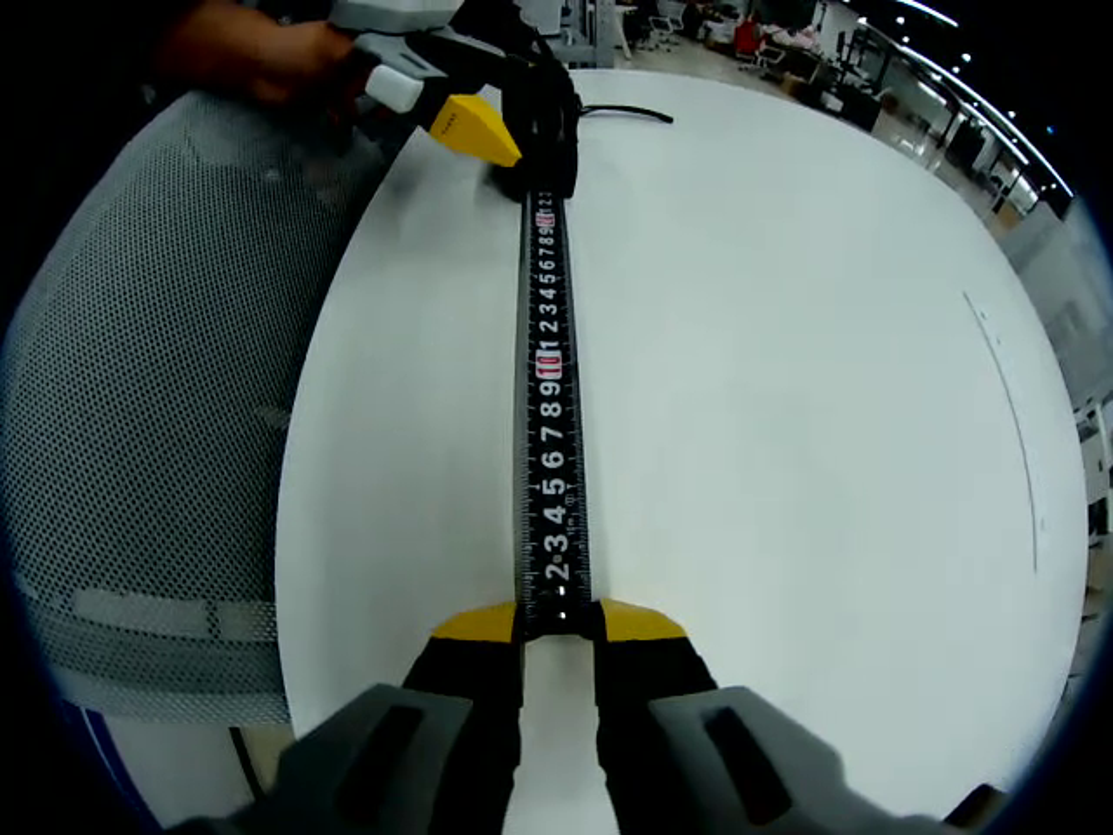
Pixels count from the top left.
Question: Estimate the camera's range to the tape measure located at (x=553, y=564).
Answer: 116 mm

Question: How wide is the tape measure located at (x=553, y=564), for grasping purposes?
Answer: 22 mm

